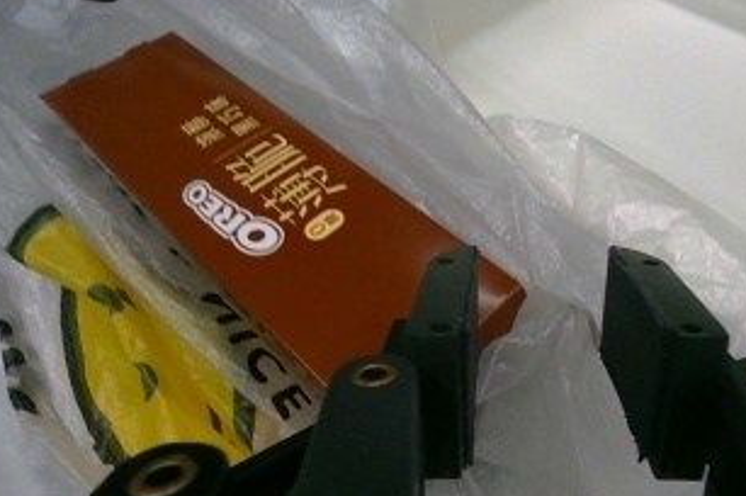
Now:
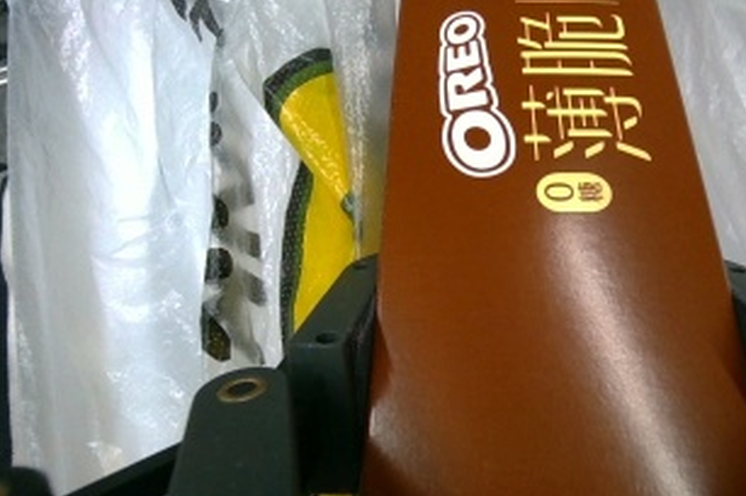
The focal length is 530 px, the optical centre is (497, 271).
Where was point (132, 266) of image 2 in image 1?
out of view
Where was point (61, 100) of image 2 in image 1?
out of view
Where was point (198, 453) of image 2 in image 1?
on the gripper
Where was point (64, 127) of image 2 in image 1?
out of view
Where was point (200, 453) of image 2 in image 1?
on the gripper
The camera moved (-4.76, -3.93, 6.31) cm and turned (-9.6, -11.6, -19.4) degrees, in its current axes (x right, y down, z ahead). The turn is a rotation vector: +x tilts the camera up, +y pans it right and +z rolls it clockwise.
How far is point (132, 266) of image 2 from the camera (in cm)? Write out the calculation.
In image 1: out of view, so can't triangulate
Depth ≈ 14.0 cm
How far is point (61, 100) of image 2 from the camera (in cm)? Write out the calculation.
In image 1: out of view, so can't triangulate
Depth ≈ 14.7 cm
